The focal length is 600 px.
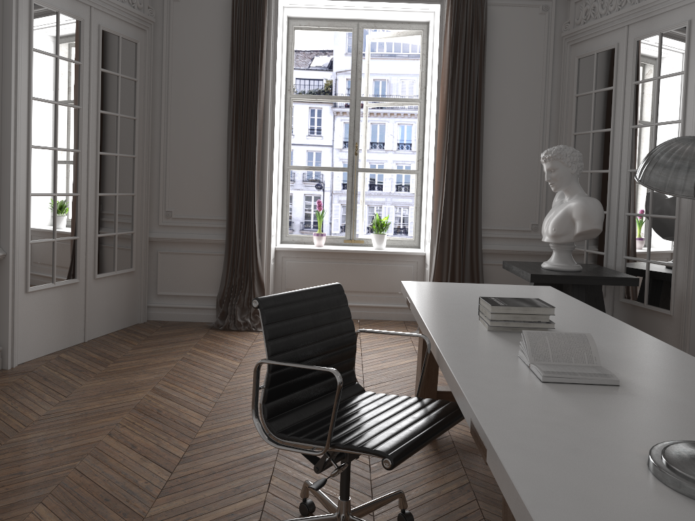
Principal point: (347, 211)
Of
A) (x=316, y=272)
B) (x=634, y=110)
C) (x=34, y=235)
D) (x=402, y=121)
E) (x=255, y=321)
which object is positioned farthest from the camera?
(x=402, y=121)

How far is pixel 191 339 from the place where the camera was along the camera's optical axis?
195 inches

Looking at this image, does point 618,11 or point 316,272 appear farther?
point 316,272

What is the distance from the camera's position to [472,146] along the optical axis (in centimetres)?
540

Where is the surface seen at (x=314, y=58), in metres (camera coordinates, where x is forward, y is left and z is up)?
(8.99, 0.49, 2.30)

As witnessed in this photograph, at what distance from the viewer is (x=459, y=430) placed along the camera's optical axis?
10.7 ft

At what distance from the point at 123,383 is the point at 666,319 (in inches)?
146

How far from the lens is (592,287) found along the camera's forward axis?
14.7ft

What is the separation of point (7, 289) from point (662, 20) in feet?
16.1

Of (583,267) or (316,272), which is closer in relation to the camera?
(583,267)

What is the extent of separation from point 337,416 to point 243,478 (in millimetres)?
881

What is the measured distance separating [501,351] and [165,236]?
13.5 feet

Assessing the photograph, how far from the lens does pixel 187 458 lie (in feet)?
9.24

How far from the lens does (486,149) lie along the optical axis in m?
5.54

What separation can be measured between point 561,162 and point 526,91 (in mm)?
1382

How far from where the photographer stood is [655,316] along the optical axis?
4308 millimetres

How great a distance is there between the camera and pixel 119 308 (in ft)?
17.0

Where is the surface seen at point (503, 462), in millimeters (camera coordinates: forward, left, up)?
(1227, -318, -512)

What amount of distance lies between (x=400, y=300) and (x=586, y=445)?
4.64 meters

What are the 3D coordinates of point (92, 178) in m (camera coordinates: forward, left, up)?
(4.76, 2.02, 0.27)

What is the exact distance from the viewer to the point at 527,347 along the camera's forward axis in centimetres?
193

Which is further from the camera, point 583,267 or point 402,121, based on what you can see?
point 402,121

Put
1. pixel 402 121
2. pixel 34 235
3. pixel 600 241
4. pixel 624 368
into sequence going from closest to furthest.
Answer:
pixel 624 368
pixel 34 235
pixel 600 241
pixel 402 121
